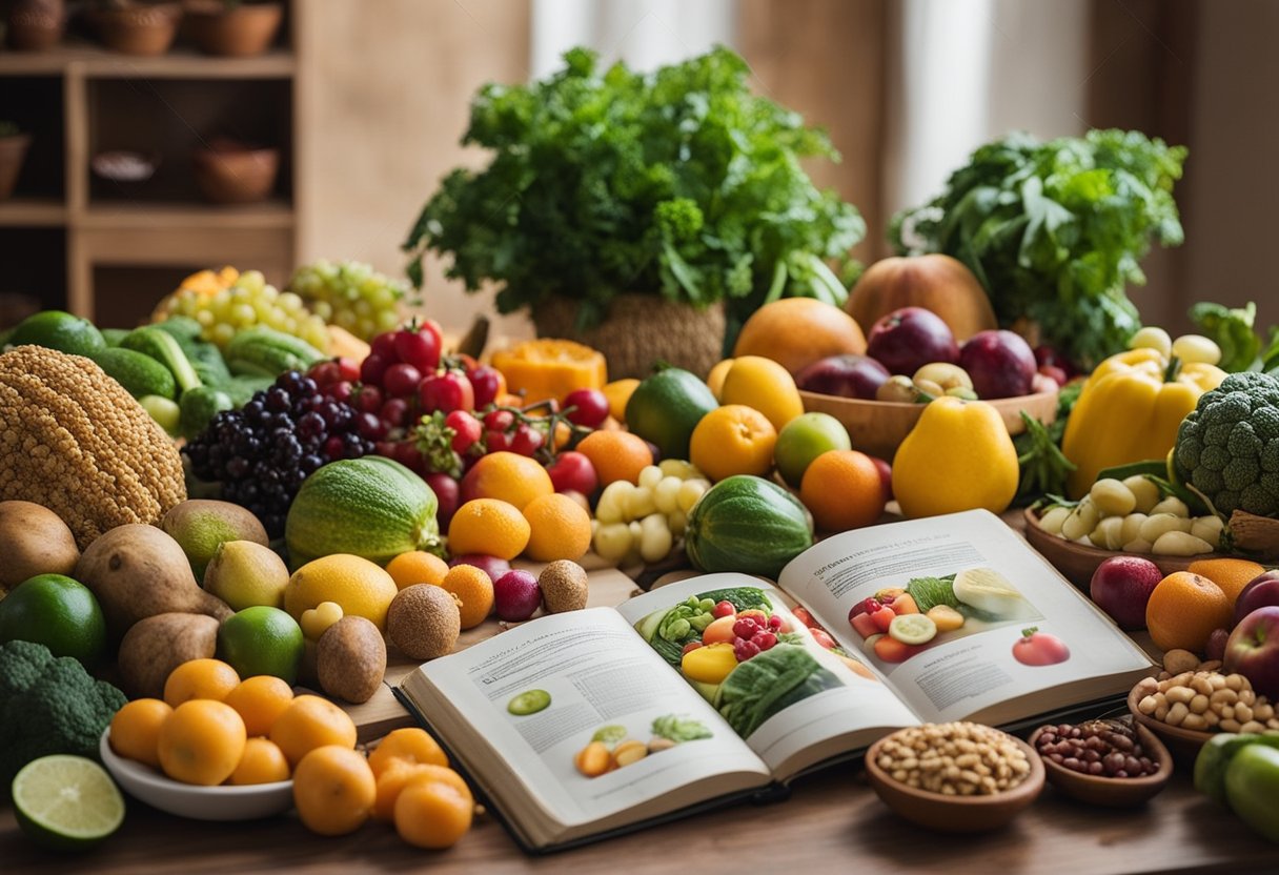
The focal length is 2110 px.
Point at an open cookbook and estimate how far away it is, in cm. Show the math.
Pixel: (764, 674)
Opposite edges: (442, 740), (1091, 603)
Apparent size = √((1091 − 442)² + (740 − 603)²) = 663 px
True size ≈ 37.6 cm
Depth = focal length × true size ÷ apparent size = 2110 × 37.6 ÷ 663 = 119.7 cm
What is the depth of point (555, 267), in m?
1.786
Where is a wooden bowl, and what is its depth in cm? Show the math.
Pixel: (901, 418)
Opposite edges: (805, 409), (1055, 412)
Apparent size = √((1055 − 805)² + (412 − 409)²) = 250 px
True size ≈ 18.2 cm
Depth = focal length × true size ÷ apparent size = 2110 × 18.2 ÷ 250 = 153.6 cm
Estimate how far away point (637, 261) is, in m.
1.737
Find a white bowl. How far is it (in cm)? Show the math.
Pixel: (195, 793)
Opposite edges: (102, 762), (291, 806)
Apparent size = √((291 − 102)² + (806 − 762)²) = 194 px
True size ≈ 10.2 cm
Depth = focal length × true size ÷ apparent size = 2110 × 10.2 ÷ 194 = 110.9 cm
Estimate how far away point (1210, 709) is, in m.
1.153
